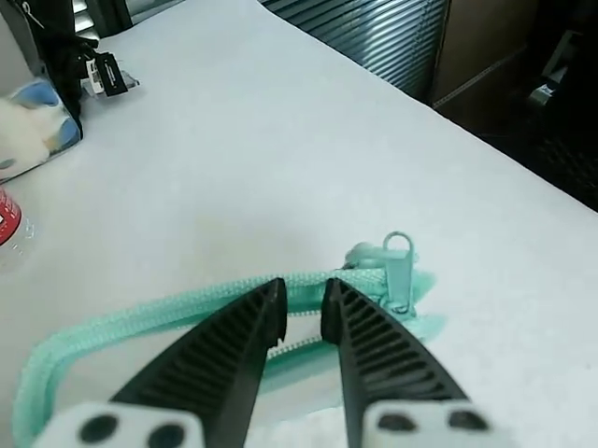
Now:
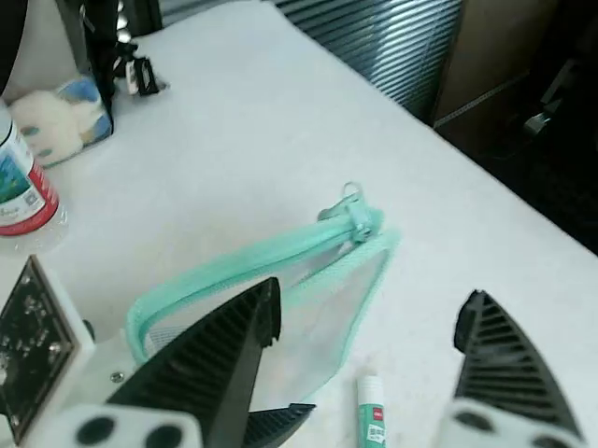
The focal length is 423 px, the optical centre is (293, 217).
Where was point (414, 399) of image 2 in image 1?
hidden
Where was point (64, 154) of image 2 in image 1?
[27, 164]
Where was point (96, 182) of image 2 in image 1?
[65, 192]
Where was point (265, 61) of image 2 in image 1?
[244, 49]
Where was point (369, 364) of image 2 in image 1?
hidden
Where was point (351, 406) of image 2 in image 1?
hidden
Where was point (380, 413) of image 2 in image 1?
hidden
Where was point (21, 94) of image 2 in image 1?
out of view
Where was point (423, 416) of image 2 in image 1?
hidden
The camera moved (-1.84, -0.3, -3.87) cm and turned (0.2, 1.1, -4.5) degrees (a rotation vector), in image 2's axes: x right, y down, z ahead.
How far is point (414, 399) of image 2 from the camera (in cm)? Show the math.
Same point in image 1: hidden, so can't triangulate
Depth by eye ≈ 35.6 cm
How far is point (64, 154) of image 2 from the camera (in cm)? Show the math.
Same point in image 1: (27, 164)
Lens distortion: small
Without the rotation = (27, 164) rotated by (-0.2, -1.1, 4.5) degrees = (21, 144)
Shift in x = 21 - 64 = -43 px
Pixels from centre = 21 - 293 = -272 px
Depth = (focal length · move right - pixels from centre · move ahead) / shift = (423 · (-1.84) - (-272) · (-3.87)) / (-43) = (-778.32 - 1052.64) / (-43) = -1830.96 / (-43) = 42.6 cm
